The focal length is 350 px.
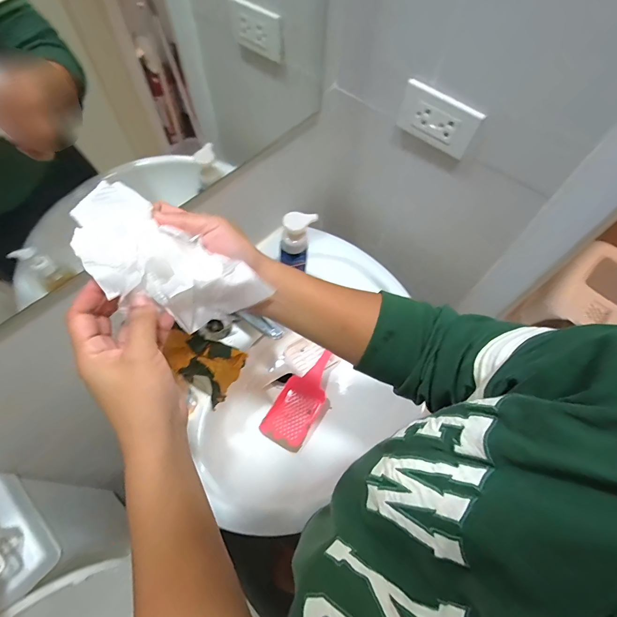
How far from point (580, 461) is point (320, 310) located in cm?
21.4

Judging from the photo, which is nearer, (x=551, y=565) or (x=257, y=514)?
(x=551, y=565)

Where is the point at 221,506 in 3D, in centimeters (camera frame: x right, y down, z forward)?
(-13.2, 30.1, 52.9)

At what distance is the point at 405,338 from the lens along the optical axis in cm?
33.4

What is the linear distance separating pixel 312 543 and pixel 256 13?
0.765m

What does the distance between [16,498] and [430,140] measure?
82.5cm

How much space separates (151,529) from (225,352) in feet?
1.280

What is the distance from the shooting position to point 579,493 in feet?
0.550

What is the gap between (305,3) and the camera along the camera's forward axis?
1.773 ft

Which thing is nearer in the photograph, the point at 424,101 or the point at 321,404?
the point at 424,101

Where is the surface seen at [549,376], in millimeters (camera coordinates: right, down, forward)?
(145, 41, 210)

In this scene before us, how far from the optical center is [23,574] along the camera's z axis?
0.457 metres

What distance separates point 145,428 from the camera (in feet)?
0.786

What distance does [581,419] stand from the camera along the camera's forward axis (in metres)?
0.171

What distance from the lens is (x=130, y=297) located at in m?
0.272

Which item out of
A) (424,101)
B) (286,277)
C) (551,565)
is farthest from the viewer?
(424,101)

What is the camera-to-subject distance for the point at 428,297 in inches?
32.11

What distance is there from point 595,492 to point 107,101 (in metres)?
1.689

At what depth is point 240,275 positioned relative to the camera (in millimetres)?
291

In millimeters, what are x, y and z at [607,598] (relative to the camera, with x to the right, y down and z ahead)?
(116, 112, 135)

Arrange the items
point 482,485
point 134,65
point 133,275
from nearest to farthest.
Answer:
point 482,485
point 133,275
point 134,65

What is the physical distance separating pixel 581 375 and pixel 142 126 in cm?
180.2

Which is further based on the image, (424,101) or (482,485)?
(424,101)
